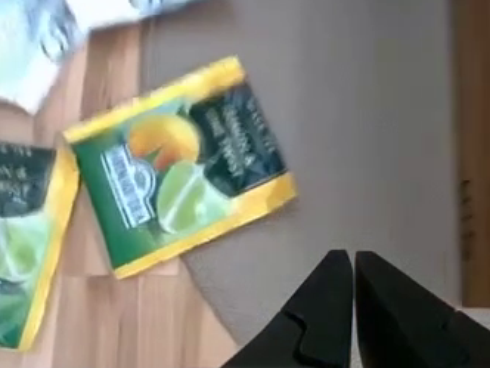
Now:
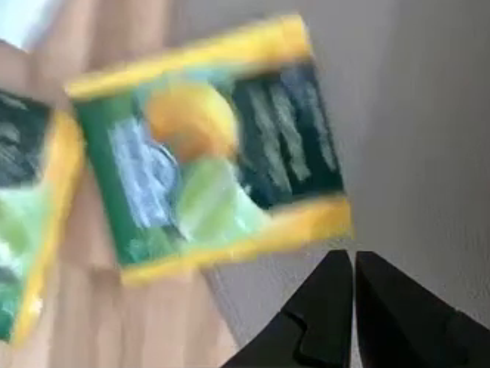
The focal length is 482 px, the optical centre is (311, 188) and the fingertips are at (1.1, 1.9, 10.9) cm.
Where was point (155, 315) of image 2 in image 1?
[146, 309]
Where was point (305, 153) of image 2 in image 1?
[252, 146]
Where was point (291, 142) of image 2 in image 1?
[241, 141]
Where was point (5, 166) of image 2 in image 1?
[16, 199]
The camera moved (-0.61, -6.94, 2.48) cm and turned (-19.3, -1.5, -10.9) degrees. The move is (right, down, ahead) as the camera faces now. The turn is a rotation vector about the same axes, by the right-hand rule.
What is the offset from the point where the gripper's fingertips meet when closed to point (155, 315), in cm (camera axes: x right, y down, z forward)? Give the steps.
Match in image 1: (146, 309)
Lens distortion: small
Corrected for the turn = (146, 309) rotated by (19.3, 1.5, 10.9) degrees = (158, 113)
Disparity in y = 113 - 315 = -202 px
Pixels from centre = 113 - 188 = -75 px
Depth = (focal length * move down - pixels from centre * move ahead) / disparity = (482 * (-6.94) - (-75) * 2.48) / (-202) = (-3345.08 - (-186)) / (-202) = -3159.08 / (-202) = 15.6 cm
Right of the camera = (x - centre x) * depth / focal length = (155 - 311) * 15.6 / 482 = -5.0 cm
Down from the camera = (y - centre y) * depth / focal length = (315 - 188) * 15.6 / 482 = 4.1 cm
From the fingertips = (right, down, depth) - fingertips = (-5.0, 4.1, 15.6) - (1.1, 1.9, 10.9) = (-6.1, 2.2, 4.7) cm
Between the fingers? no
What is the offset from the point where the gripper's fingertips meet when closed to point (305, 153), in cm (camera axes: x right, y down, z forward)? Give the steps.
Match in image 1: (252, 146)
Lens distortion: small
Corrected for the turn = (252, 146) rotated by (19.3, 1.5, 10.9) degrees = (286, -39)
Disparity in y = -39 - 153 = -192 px
Pixels from centre = -39 - 188 = -227 px
Depth = (focal length * move down - pixels from centre * move ahead) / disparity = (482 * (-6.94) - (-227) * 2.48) / (-192) = (-3345.08 - (-562.96)) / (-192) = -2782.12 / (-192) = 14.5 cm
Right of the camera = (x - centre x) * depth / focal length = (305 - 311) * 14.5 / 482 = -0.2 cm
Down from the camera = (y - centre y) * depth / focal length = (153 - 188) * 14.5 / 482 = -1.1 cm
From the fingertips = (right, down, depth) - fingertips = (-0.2, -1.1, 14.5) - (1.1, 1.9, 10.9) = (-1.3, -3.0, 3.6) cm
Between the fingers? no
